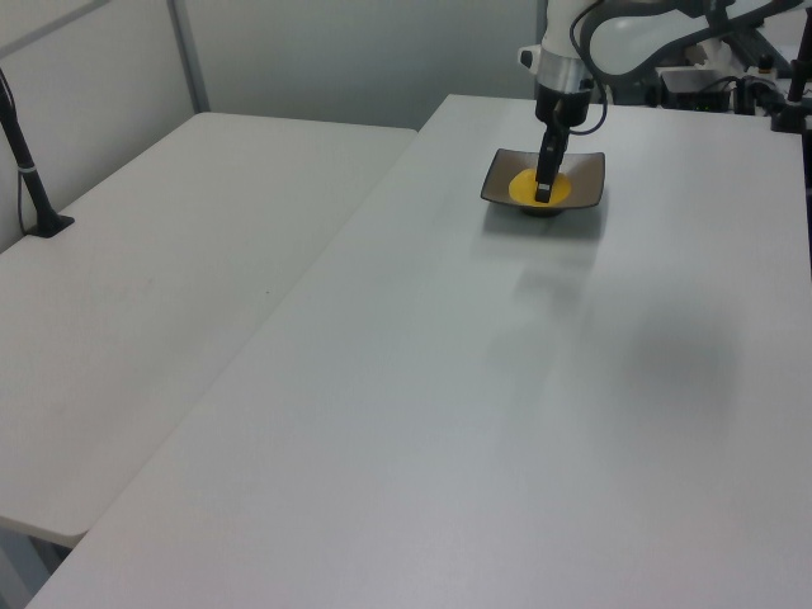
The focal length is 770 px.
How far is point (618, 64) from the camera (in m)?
0.923
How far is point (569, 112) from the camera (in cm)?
109.2
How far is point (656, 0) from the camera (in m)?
0.899
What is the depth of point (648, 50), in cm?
90.6
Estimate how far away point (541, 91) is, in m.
1.101
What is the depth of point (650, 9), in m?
0.890
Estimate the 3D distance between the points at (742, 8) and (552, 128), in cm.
31.3
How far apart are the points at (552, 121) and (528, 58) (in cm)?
9.9
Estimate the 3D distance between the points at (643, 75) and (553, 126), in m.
0.190
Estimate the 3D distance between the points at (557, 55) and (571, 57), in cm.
1.9
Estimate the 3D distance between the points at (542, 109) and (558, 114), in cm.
2.7
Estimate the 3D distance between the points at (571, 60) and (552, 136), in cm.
11.6
